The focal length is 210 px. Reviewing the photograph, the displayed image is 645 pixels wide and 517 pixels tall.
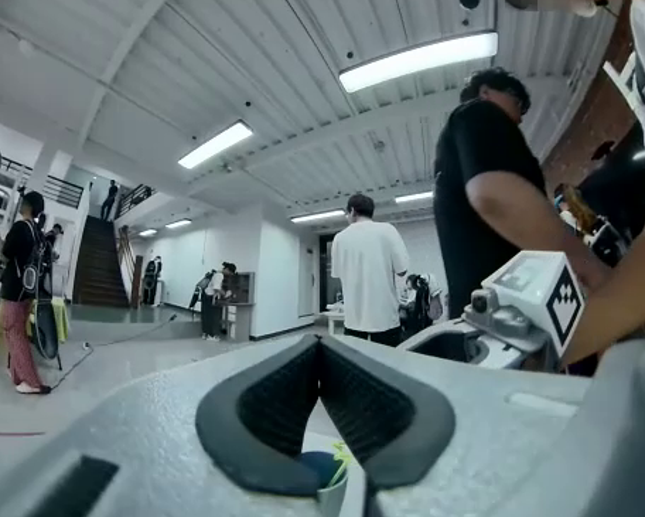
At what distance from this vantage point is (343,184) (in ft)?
13.04

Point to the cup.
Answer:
[326,479]

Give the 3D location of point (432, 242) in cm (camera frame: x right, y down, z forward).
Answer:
(258.9, -33.2, 473.1)

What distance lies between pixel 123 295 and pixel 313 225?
5.35 m

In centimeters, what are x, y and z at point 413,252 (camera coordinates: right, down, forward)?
(217.0, -11.0, 487.4)

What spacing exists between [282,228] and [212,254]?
5.848ft

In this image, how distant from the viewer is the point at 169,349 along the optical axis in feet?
9.45

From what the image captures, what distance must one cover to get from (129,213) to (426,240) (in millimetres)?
8566

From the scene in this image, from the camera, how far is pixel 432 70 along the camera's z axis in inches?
58.74

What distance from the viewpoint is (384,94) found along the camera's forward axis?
1.86 metres

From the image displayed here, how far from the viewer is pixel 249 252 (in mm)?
4266

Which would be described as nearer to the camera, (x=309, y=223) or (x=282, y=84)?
(x=282, y=84)

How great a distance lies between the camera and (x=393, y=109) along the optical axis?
1.98 metres

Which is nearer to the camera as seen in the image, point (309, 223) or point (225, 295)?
point (225, 295)

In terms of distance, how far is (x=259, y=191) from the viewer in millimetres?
4063

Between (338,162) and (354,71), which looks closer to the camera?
(354,71)

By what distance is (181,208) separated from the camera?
463.9 cm

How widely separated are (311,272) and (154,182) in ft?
13.17
